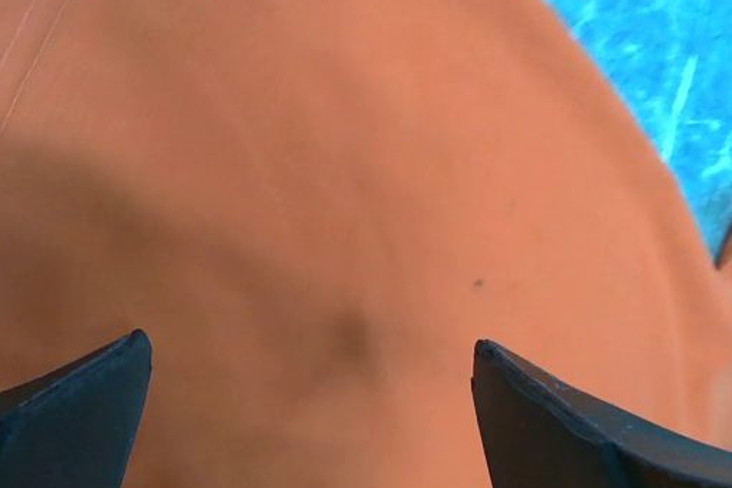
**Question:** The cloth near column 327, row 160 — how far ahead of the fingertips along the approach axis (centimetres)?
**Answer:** 7.1

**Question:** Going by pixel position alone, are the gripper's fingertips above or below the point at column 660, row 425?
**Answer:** above

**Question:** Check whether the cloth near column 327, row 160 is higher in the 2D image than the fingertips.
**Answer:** yes

